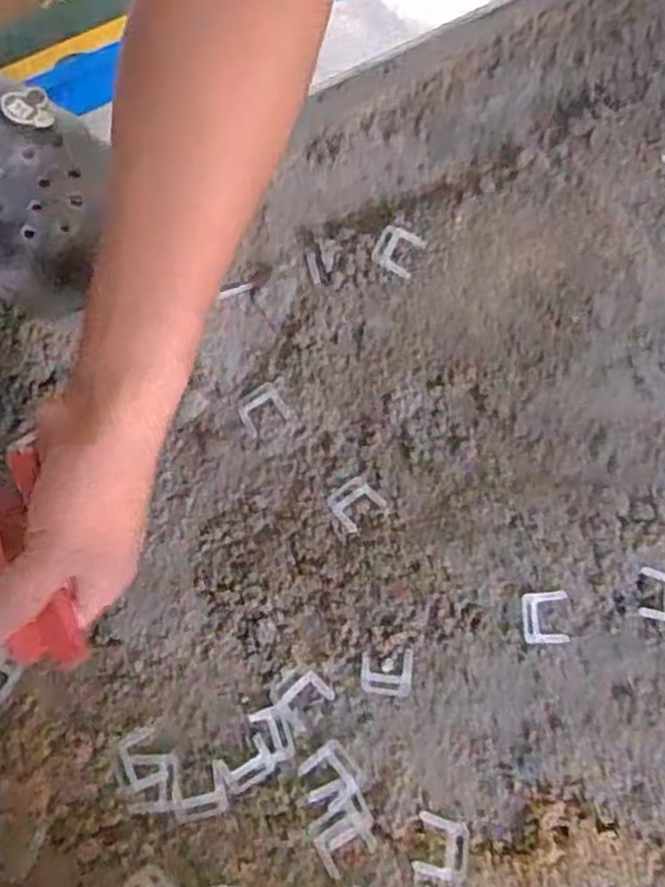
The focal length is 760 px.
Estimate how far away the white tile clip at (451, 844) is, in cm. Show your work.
Endpoints: (438, 814), (438, 884)
Actual span ≈ 4.0 cm
Span in the image = 884 − 814 = 70 px
Distance = focal length × actual span ÷ span in the image = 760 × 4.0 ÷ 70 = 43.4 cm
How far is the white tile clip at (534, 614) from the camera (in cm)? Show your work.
Endpoints: (545, 591), (545, 644)
Actual span ≈ 3.3 cm
Span in the image = 644 − 591 = 53 px
Distance = focal length × actual span ÷ span in the image = 760 × 3.3 ÷ 53 = 47.3 cm
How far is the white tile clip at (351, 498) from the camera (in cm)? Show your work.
Endpoints: (337, 522), (379, 492)
Actual span ≈ 3.4 cm
Span in the image = √((379 − 337)² + (522 − 492)²) = 52 px
Distance = focal length × actual span ÷ span in the image = 760 × 3.4 ÷ 52 = 49.7 cm
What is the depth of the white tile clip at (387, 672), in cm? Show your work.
Endpoints: (359, 673), (412, 673)
Actual span ≈ 3.3 cm
Span in the image = 412 − 359 = 53 px
Distance = focal length × actual span ÷ span in the image = 760 × 3.3 ÷ 53 = 47.3 cm
